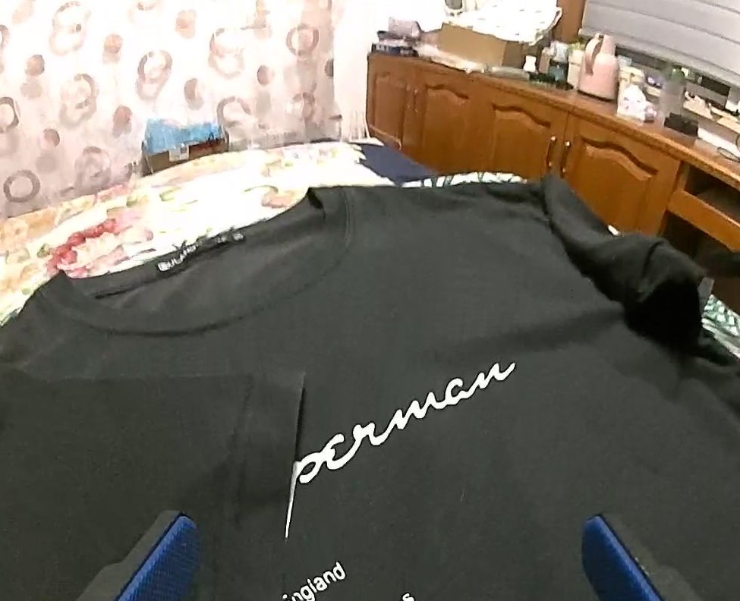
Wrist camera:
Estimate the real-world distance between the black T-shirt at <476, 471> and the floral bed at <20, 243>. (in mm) Approx. 1229mm.
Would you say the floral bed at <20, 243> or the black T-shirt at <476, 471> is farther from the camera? The floral bed.
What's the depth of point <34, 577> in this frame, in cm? Approx. 11.7cm.
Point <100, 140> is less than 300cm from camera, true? Yep.
